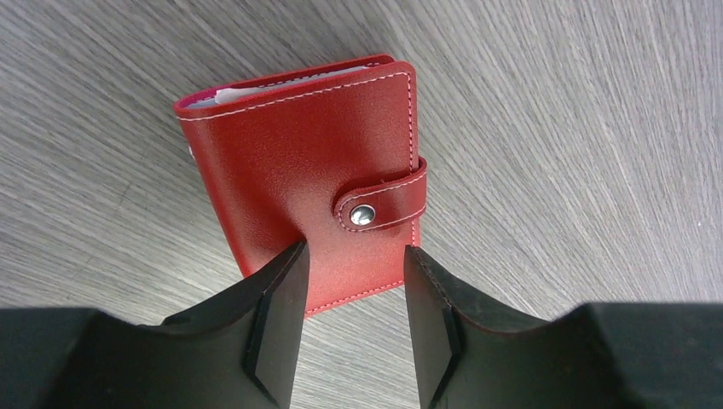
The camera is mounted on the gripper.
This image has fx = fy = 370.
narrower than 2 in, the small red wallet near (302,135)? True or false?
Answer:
False
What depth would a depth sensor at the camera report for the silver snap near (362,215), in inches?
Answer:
5.3 in, roughly.
